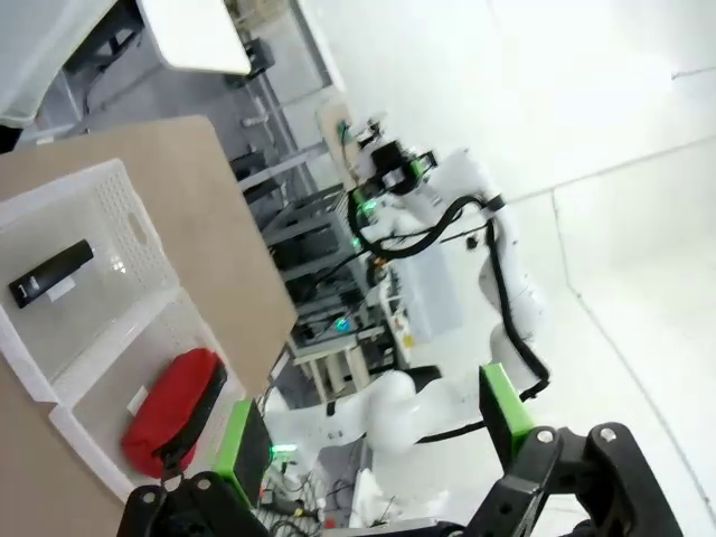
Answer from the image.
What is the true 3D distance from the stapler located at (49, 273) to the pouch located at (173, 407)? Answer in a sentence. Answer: That's roughly 0.24 m.
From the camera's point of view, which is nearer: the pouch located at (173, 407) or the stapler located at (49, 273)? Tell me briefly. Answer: Should be the stapler.
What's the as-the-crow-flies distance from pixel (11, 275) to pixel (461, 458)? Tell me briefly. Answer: 3.32 m
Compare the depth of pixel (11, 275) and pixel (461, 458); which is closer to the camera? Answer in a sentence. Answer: It looks like pixel (11, 275) is nearer.
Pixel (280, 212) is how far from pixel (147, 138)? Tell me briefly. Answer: approx 2.63 m
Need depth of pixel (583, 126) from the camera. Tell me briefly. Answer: Roughly 3.72 m.
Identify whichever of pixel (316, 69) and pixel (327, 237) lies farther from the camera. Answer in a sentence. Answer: My answer is pixel (316, 69).
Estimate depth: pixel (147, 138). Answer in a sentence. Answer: I'd say 0.68 m.
